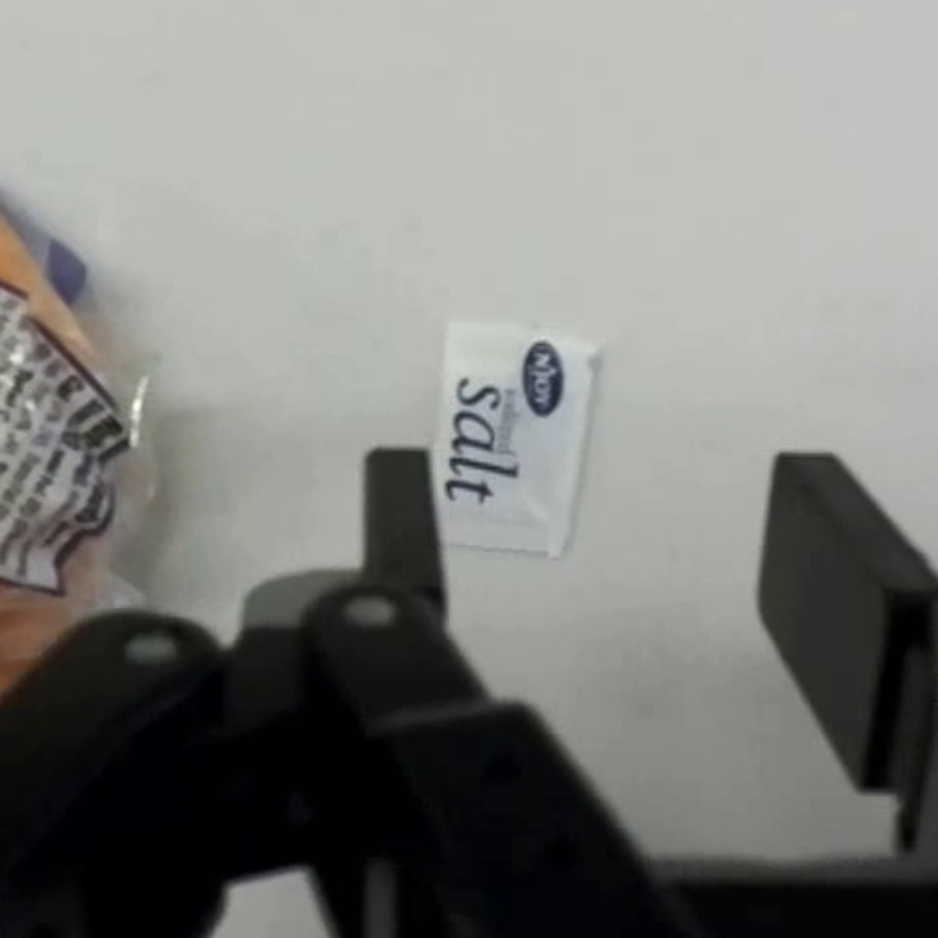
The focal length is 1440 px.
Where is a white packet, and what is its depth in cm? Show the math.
Pixel: (521, 371)
Edge pixels: (499, 548), (524, 326)
Apparent size = sqrt((524 - 499)^2 + (548 - 326)^2) = 223 px
Real size ≈ 3.8 cm
Distance from the camera = focal length * real size / apparent size = 1440 * 3.8 / 223 = 24.5 cm
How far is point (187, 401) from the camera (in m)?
0.231
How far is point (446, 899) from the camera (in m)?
0.087
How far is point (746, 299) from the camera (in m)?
0.245
